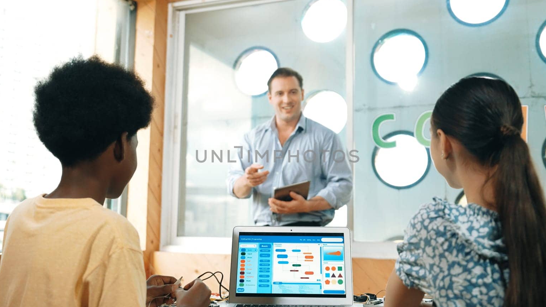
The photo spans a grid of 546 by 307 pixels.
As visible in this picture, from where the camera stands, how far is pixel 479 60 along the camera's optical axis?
2910 millimetres

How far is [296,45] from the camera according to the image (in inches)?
132

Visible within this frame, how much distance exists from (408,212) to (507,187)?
203cm

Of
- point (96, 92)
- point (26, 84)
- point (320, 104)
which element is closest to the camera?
point (96, 92)

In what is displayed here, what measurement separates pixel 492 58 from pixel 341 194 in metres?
1.27

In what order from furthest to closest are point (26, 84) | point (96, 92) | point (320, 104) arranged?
1. point (320, 104)
2. point (26, 84)
3. point (96, 92)

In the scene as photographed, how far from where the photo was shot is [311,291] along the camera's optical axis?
184cm

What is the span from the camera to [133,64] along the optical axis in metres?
3.58

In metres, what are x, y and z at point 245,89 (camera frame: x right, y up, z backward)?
(-0.20, 0.48, -3.47)

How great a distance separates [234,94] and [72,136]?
8.54ft

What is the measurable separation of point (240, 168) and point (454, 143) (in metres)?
2.23

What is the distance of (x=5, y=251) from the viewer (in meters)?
0.89

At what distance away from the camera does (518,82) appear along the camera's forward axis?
9.23 feet

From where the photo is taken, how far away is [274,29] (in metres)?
3.44

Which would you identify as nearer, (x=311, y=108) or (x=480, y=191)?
(x=480, y=191)

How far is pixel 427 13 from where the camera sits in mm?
3059

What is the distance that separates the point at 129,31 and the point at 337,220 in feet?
7.05

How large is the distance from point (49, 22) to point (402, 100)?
7.56 ft

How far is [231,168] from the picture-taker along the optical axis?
3.26 metres

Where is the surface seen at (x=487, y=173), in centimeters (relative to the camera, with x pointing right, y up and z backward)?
(49, -5, -105)

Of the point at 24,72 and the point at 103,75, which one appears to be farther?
the point at 24,72

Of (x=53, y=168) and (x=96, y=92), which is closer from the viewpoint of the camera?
(x=96, y=92)

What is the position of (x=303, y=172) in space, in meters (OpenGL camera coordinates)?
(0.21, -0.13, -3.09)
